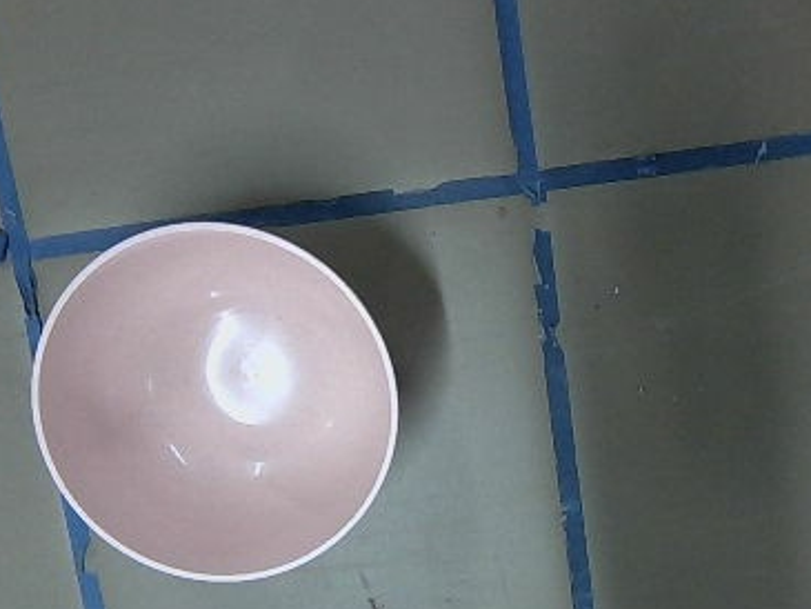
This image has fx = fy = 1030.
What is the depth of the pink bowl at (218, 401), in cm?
43.2
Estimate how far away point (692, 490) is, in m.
0.490
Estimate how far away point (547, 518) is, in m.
0.494
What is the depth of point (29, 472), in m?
0.495
